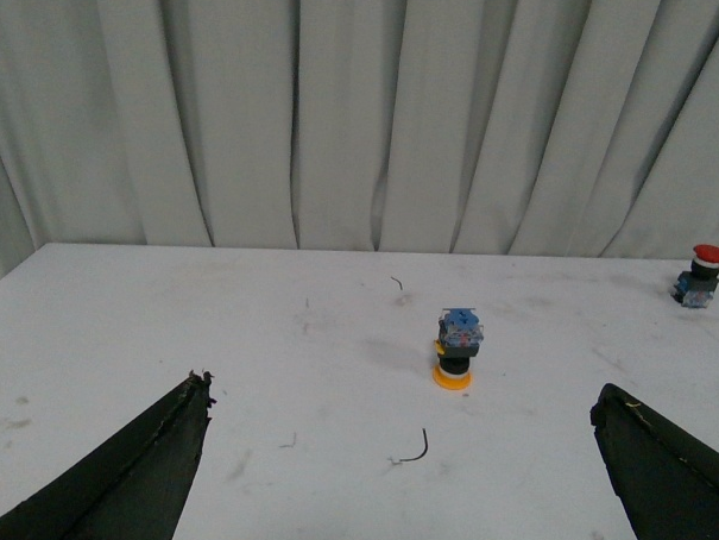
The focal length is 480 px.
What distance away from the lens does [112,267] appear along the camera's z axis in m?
0.630

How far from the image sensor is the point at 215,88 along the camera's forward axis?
1.785 ft

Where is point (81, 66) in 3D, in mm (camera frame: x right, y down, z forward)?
(-317, -232, 536)

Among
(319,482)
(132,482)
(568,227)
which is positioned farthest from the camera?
(568,227)

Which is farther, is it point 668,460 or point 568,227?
point 568,227

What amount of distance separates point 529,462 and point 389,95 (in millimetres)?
412

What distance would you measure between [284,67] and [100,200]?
32.0 centimetres

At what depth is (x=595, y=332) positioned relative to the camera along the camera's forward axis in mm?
551

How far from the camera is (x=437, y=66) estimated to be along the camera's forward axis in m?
0.530

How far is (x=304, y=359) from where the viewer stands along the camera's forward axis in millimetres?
489

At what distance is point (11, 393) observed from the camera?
43.0 centimetres

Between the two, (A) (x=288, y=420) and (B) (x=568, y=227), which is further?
(B) (x=568, y=227)

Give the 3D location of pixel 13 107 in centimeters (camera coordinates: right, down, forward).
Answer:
(-41.3, -19.4, 56.0)

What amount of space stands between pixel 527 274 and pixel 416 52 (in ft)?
1.078

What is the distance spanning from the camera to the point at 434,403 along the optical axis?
444 millimetres

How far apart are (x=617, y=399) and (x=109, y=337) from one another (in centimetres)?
52.5

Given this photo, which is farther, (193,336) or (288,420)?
(193,336)

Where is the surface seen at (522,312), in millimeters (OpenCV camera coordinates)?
(199, 52, 580)

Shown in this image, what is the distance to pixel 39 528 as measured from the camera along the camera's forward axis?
0.058 m

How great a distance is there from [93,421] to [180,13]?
423 mm

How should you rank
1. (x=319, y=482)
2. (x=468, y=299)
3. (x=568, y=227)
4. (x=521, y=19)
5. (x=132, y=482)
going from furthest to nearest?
(x=568, y=227)
(x=468, y=299)
(x=521, y=19)
(x=319, y=482)
(x=132, y=482)

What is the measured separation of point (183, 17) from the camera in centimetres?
51.1

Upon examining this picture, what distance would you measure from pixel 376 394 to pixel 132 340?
0.878 ft
